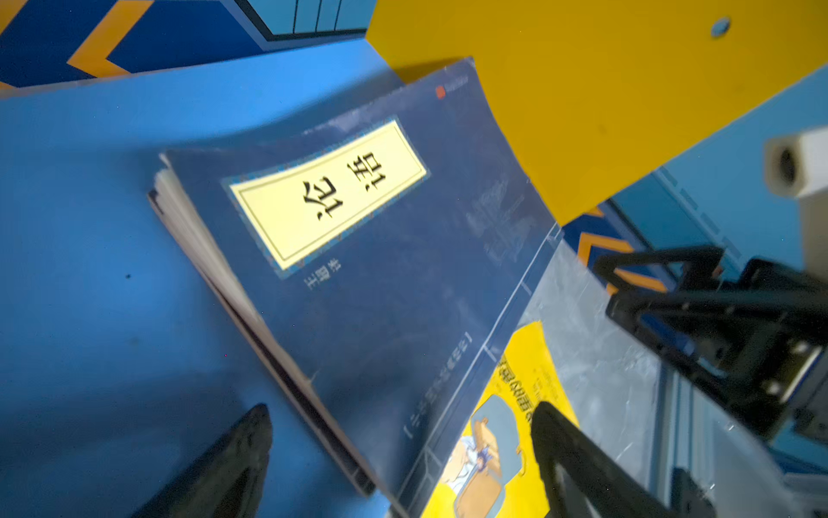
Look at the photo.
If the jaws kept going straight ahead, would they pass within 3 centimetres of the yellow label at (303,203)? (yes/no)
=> no
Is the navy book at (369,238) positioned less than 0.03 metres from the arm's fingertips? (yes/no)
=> no
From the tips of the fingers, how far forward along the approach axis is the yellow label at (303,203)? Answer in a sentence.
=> The remaining forward travel before the fingers are even with the yellow label at (303,203) is 1.8 inches.
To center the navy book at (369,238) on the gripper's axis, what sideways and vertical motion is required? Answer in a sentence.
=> The sideways and vertical offset from the gripper's axis to the navy book at (369,238) is 0.5 inches left and 1.5 inches up.
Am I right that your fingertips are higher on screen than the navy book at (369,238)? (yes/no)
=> No.
